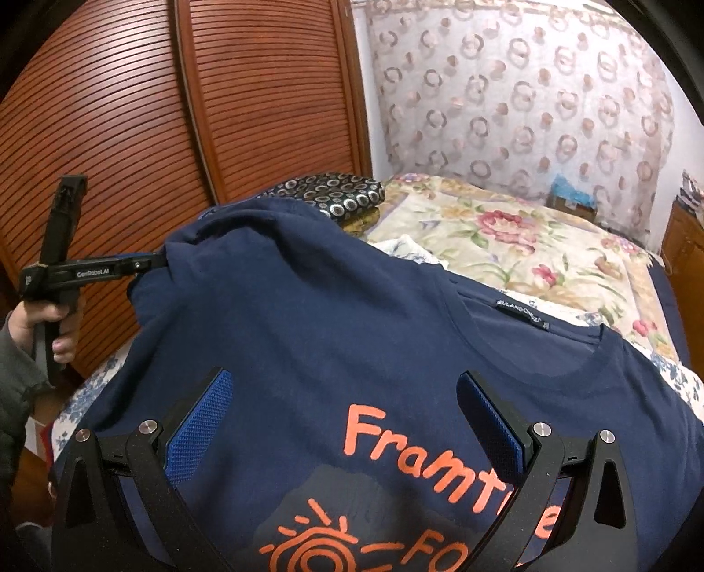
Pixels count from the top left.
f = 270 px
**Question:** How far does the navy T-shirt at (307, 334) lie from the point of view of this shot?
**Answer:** 212mm

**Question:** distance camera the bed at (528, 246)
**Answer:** 771mm

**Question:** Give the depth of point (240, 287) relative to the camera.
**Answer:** 211mm

